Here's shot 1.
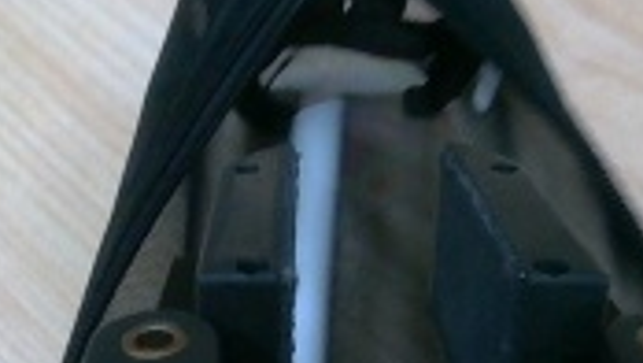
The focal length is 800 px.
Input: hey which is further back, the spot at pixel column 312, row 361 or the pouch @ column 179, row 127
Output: The spot at pixel column 312, row 361.
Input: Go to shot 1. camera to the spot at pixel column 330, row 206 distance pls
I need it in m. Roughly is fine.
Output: Approximately 0.20 m.
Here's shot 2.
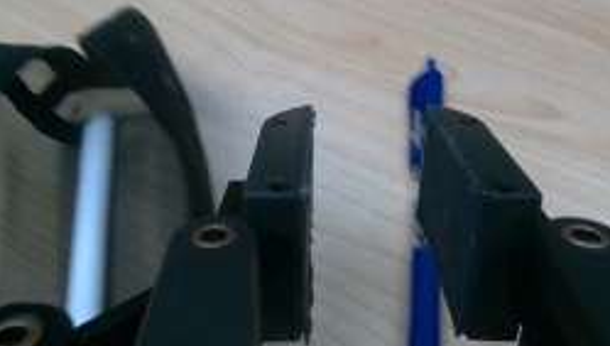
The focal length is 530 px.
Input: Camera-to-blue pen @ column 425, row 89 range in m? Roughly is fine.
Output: Approximately 0.24 m.
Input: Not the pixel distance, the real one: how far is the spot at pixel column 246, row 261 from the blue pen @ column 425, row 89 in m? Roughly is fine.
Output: Approximately 0.19 m.
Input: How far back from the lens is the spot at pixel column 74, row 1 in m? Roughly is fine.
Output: Approximately 0.29 m.
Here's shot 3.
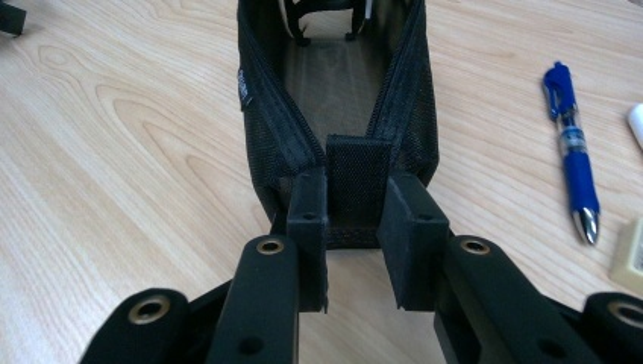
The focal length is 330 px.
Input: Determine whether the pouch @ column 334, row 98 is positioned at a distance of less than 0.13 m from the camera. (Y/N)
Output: N.
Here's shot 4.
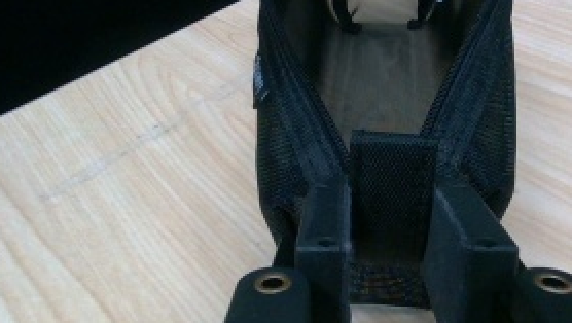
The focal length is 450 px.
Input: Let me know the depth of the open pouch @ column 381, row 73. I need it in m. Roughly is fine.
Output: Approximately 0.25 m.
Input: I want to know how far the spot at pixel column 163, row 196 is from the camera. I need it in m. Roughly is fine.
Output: Approximately 0.21 m.
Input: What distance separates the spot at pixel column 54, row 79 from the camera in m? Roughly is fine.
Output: Approximately 0.34 m.
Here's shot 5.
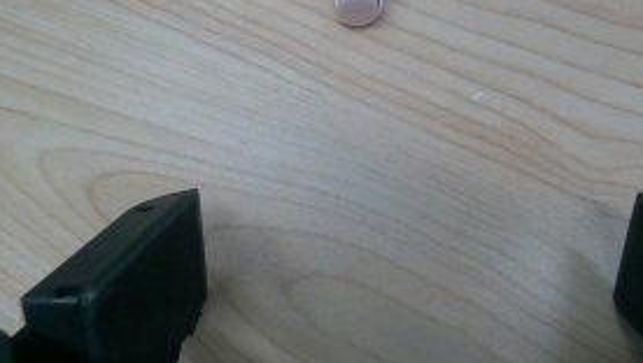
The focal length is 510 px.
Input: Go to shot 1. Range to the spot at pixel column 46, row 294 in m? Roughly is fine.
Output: Approximately 0.20 m.
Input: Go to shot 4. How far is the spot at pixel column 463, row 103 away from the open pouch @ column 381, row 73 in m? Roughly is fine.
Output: Approximately 0.14 m.
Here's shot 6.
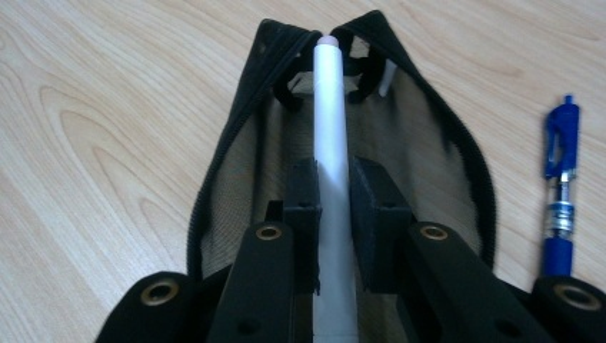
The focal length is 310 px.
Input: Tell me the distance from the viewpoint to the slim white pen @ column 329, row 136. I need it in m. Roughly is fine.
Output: Approximately 0.12 m.
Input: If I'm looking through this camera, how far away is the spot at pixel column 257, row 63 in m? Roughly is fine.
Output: Approximately 0.13 m.
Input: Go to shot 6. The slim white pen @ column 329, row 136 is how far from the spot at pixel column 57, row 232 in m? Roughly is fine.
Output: Approximately 0.16 m.
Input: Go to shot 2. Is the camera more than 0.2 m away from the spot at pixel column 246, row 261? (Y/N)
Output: N.
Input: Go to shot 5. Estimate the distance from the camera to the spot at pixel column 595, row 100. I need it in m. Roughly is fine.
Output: Approximately 0.12 m.
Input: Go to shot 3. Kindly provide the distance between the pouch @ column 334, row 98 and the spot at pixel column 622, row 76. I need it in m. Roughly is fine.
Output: Approximately 0.21 m.
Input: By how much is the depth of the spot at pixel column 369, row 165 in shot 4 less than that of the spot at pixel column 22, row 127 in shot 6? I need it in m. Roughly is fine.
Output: 0.10 m.
